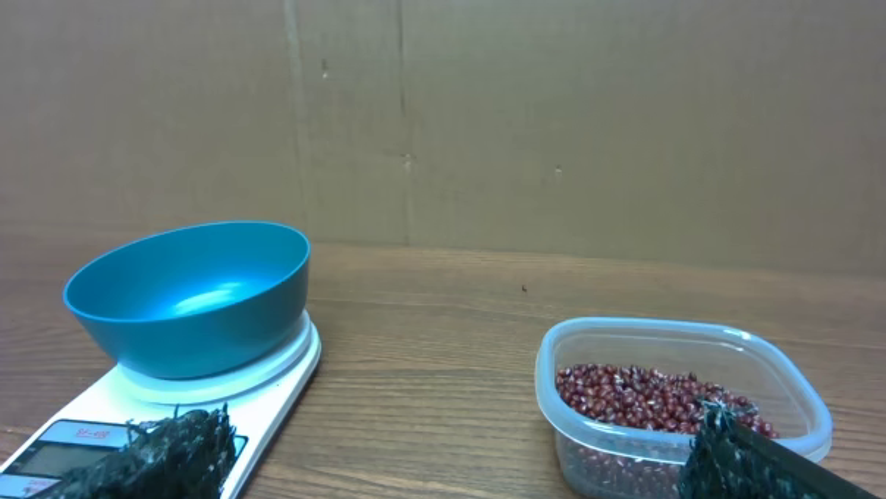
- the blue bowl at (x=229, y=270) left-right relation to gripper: Left.
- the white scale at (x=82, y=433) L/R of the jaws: Left.
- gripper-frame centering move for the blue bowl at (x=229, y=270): Left by 21.9 cm, down by 11.7 cm.
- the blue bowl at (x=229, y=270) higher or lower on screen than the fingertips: Higher.
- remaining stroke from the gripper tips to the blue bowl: 32.0 cm.
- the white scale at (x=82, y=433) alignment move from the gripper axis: Left by 25.5 cm, down by 16.2 cm.
